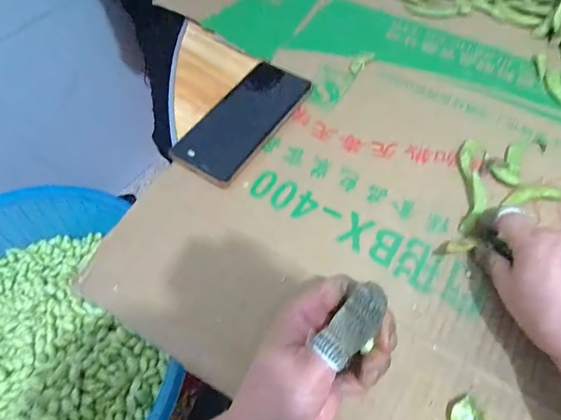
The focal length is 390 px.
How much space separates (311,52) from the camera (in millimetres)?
472

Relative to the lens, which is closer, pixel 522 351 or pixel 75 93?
pixel 522 351

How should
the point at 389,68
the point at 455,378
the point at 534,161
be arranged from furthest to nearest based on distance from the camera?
the point at 389,68 > the point at 534,161 > the point at 455,378

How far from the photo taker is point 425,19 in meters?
0.509

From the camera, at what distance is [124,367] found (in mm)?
437

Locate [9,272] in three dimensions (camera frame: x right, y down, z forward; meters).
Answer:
(-0.379, 0.087, 0.541)

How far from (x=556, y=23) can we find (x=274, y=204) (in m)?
0.410

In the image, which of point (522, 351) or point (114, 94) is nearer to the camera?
point (522, 351)

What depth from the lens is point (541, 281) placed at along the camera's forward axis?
26.2cm

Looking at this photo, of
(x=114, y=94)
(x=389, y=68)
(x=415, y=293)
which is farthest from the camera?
(x=114, y=94)

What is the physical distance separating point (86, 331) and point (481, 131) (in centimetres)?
48.6

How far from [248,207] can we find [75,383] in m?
0.263

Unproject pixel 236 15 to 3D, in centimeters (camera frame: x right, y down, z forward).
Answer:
(-5.9, -26.4, 52.5)

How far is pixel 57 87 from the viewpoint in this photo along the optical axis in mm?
954

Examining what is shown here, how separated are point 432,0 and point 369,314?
473 millimetres

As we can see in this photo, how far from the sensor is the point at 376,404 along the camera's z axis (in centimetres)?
28.3

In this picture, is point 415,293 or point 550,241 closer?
point 550,241

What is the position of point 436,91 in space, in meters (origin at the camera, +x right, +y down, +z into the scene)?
(0.177, -0.134, 0.443)

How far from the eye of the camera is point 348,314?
23.8cm

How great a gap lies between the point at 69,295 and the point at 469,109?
0.523m

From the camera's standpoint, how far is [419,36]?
487 millimetres

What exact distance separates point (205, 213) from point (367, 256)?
152 mm

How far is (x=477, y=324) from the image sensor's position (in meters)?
0.313
